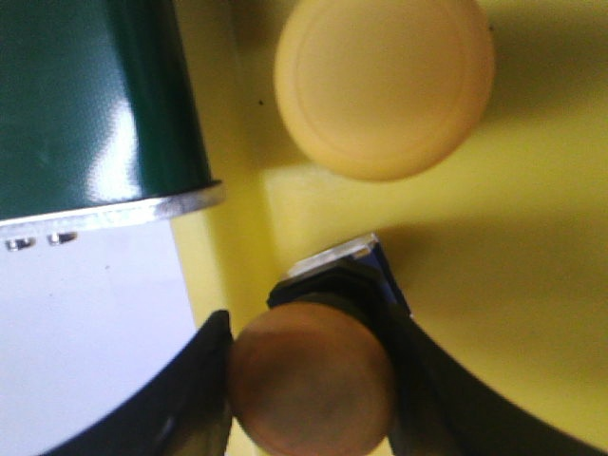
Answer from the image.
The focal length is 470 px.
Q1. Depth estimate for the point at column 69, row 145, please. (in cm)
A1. It's roughly 10.8 cm from the lens.

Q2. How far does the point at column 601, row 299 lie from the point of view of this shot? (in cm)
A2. 15.5 cm from the camera.

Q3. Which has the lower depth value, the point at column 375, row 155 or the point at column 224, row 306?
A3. The point at column 375, row 155 is closer to the camera.

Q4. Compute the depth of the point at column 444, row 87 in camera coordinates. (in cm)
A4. I'd say 8.1 cm.

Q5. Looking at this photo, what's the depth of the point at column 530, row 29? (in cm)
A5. 14.2 cm or so.

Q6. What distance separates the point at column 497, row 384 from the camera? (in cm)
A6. Depth: 17.0 cm.

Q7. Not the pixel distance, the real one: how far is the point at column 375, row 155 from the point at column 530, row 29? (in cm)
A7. 9.0 cm

